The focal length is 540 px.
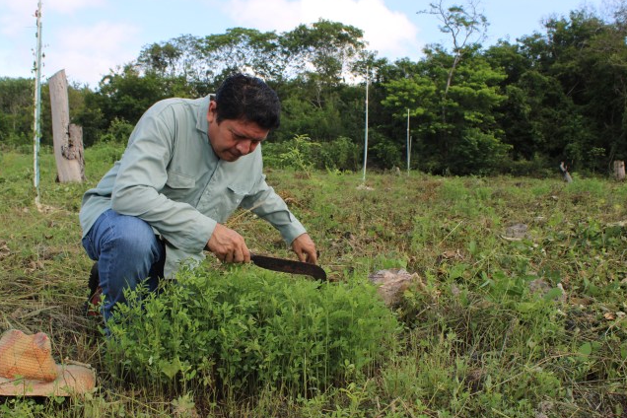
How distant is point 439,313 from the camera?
281 centimetres

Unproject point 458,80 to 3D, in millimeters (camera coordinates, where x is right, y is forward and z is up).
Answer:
(7293, 27456, 6472)

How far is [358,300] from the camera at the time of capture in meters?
2.32

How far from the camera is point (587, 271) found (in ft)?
11.7

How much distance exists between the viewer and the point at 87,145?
29.3m

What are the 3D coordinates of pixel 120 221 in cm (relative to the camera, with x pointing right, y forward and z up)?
(-88, 242, -6)

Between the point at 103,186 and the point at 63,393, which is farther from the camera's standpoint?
the point at 103,186

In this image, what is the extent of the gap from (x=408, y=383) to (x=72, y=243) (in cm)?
353

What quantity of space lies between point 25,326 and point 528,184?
38.9ft

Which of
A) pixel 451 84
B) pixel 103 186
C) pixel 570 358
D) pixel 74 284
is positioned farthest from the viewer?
pixel 451 84

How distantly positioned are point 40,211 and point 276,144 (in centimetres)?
2048

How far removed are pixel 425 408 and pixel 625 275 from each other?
7.50 ft

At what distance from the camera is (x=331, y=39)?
120 feet

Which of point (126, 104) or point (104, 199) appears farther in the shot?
point (126, 104)

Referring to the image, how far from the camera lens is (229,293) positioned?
7.74 feet

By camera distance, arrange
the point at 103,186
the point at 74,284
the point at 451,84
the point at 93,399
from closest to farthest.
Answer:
1. the point at 93,399
2. the point at 103,186
3. the point at 74,284
4. the point at 451,84

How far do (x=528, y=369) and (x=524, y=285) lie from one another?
29.7 inches

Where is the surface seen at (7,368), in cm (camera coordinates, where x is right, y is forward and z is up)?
(-118, 203, -61)

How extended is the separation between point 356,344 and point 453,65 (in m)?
27.1

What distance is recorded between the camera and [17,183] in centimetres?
838

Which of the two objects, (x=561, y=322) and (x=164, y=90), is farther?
(x=164, y=90)

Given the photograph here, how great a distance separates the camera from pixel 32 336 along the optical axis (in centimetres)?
210

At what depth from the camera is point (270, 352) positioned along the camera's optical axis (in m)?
2.12
